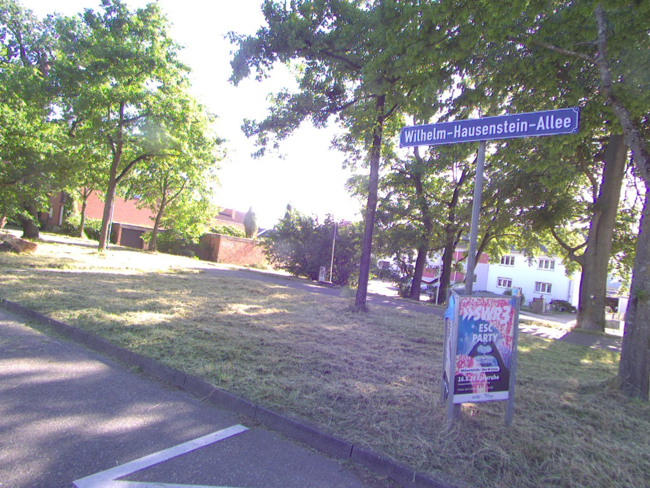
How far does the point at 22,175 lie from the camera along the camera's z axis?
19.7 metres

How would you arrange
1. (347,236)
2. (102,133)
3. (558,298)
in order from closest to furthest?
(102,133), (347,236), (558,298)

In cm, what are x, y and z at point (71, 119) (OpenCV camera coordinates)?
(-1446, -682, 2329)

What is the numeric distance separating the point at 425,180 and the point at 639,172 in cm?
1984

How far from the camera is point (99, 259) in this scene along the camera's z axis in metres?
16.3

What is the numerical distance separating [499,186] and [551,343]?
9.59m

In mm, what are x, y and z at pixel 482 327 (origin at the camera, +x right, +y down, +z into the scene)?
(1341, 682, 3384)

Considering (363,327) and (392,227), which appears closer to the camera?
(363,327)

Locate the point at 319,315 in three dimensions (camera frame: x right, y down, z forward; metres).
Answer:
(-0.11, 1.54, 8.95)

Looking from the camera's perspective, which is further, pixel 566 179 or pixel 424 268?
pixel 424 268

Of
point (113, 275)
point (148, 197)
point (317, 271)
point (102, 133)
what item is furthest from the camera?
point (148, 197)

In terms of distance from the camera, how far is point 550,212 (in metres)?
16.4

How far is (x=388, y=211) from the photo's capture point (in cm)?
2607

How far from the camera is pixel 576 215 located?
51.4ft

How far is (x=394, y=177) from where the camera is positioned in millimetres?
24050

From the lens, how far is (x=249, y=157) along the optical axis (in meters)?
11.2

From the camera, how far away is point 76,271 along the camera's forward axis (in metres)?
12.7

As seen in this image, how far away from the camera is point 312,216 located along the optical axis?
24.2 metres

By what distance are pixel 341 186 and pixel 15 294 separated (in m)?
19.0

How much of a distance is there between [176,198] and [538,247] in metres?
23.2

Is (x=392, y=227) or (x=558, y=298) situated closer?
(x=392, y=227)

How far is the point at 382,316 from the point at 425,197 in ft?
45.3

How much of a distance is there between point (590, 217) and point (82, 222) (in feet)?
119
